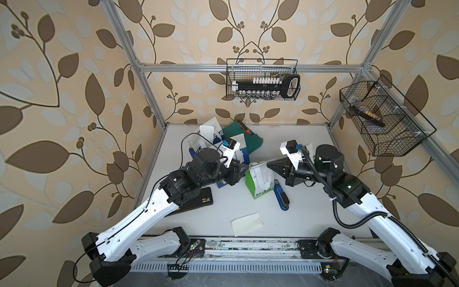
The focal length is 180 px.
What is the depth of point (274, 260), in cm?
73.2
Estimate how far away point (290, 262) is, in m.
0.729
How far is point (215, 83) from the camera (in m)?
1.019
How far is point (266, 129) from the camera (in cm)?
120.6
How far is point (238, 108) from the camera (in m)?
1.157
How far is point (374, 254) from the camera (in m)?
0.515
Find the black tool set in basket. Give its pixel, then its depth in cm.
(287, 85), 85.4 cm
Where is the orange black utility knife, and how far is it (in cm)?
(240, 122), 110.2 cm
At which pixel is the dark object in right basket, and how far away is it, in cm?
(355, 109), 77.4 cm
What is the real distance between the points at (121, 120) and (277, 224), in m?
0.882
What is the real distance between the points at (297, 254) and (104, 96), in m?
1.048
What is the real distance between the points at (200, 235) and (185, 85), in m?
0.802
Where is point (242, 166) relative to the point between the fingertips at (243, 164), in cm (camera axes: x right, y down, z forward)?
-0.8, -0.2, -6.7
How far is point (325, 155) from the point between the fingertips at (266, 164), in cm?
20.3
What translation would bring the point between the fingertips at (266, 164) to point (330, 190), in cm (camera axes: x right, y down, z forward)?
15.1, 5.4, -13.9
